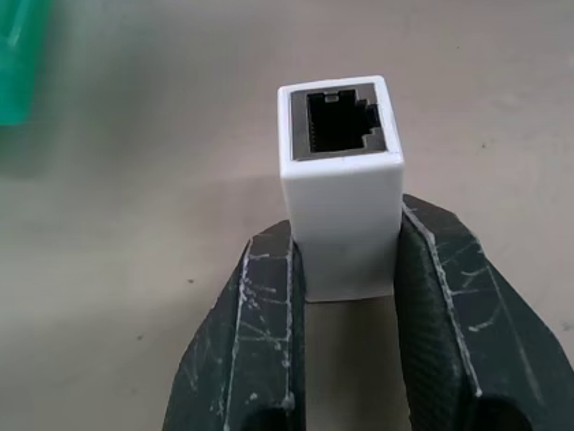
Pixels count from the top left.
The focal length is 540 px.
The spot at column 208, row 36 and the spot at column 402, row 353: which is further from the camera?
1) the spot at column 402, row 353 2) the spot at column 208, row 36
2)
What distance separates the spot at column 309, row 103 from the spot at column 402, row 353?
1) 4 cm 2) 7 cm
1)
Which is the closer of the two, the spot at column 201, row 346 or the spot at column 489, row 226?
1) the spot at column 201, row 346 2) the spot at column 489, row 226
1)
How far from the camera would you say the spot at column 309, row 103 is?
1) 1 cm 2) 8 cm 3) 2 cm 4) 4 cm
2)
How far into the scene is the spot at column 56, row 330, counting from the camera?
1) 10 cm 2) 5 cm 3) 20 cm
1)
What depth would a depth sensor at the camera report for the spot at column 305, row 240?
1) 4 cm 2) 1 cm 3) 8 cm 4) 2 cm
3)
What's the 3D distance the spot at column 208, row 36 to the spot at column 489, row 226?
1) 15 cm 2) 8 cm
2)
how far is the spot at column 56, row 330 from the spot at column 201, row 346 in real life
1) 2 cm 2) 4 cm
2)
